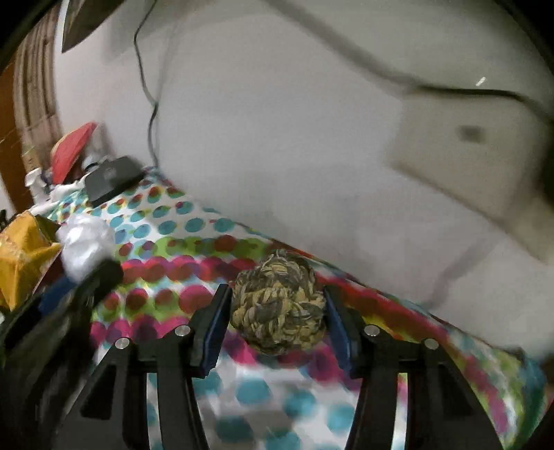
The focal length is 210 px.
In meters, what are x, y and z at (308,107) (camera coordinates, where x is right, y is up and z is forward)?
(0.025, 0.097, 0.140)

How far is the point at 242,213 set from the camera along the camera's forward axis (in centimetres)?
24.7

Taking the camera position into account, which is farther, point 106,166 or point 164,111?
point 106,166

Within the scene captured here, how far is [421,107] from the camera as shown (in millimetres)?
96

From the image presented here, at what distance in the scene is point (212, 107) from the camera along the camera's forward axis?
0.598 ft

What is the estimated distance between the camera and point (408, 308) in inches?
6.63

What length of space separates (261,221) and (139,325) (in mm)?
167

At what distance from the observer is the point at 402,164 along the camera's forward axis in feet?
0.421

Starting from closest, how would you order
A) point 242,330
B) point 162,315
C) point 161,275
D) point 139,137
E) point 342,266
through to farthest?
point 242,330 → point 162,315 → point 161,275 → point 342,266 → point 139,137

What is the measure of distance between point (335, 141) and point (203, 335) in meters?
0.152

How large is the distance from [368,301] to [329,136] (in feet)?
0.476

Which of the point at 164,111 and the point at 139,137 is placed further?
the point at 139,137

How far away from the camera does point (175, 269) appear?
0.186m

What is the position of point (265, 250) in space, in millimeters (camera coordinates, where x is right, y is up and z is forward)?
(-11, -16, 213)

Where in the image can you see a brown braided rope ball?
[279,306]

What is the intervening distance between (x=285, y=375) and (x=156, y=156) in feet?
1.093

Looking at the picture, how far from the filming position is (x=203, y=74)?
16.1 cm

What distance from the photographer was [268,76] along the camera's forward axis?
0.138 m
